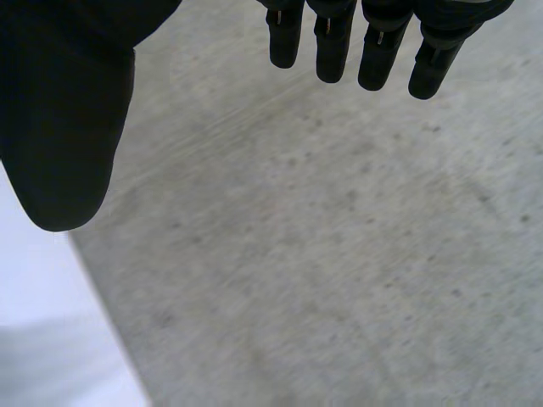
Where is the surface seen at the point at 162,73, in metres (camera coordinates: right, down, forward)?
(-0.180, -0.217, 0.566)

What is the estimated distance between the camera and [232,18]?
1.907 ft

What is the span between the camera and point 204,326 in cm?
47.9

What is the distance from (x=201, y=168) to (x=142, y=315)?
23.7 centimetres

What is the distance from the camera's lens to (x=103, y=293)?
19.49 inches

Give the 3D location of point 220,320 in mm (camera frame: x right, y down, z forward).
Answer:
(-70, 172, 480)

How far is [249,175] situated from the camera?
0.522 metres

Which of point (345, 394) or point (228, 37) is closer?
point (345, 394)

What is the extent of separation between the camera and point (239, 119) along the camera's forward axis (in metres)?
0.542

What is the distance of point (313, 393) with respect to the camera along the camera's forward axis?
0.454 meters

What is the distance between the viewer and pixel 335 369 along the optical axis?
1.505ft

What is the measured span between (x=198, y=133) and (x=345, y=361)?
405 millimetres

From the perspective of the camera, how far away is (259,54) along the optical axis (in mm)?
564

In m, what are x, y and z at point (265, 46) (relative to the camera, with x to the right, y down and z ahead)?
(-0.006, -0.263, 0.566)

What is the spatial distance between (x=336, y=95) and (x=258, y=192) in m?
0.205

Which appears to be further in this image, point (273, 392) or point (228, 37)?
point (228, 37)

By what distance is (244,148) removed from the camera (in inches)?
20.92

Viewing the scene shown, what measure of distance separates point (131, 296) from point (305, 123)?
0.375m

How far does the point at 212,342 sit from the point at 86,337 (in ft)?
0.531

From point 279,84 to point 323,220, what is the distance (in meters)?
0.235
